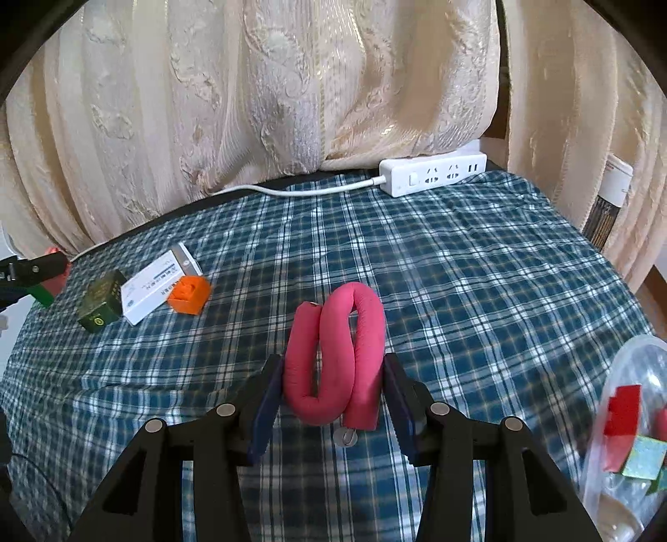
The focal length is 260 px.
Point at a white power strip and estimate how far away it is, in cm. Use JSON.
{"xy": [408, 176], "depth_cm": 29.2}
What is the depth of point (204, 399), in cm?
15.3
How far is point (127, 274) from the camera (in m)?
0.286
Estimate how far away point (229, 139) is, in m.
0.298
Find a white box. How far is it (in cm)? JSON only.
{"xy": [149, 288], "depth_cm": 22.0}
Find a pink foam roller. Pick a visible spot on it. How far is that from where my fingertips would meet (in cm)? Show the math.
Where the fingertips would meet: pixel (337, 364), depth ≈ 12.9 cm
Pink foam roller: pixel (350, 367), depth ≈ 10.8 cm
Ahead = object depth - fingertip depth = 10.8 - 12.9 = -2.1 cm
Right of the fingertips ≈ 0.6 cm
Down from the fingertips ≈ -0.4 cm
Distance = sqrt(ahead^2 + right^2 + down^2) = sqrt((-2.1)^2 + 0.6^2 + (-0.4)^2) = 2.2 cm
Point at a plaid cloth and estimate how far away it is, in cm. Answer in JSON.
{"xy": [508, 315], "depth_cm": 16.8}
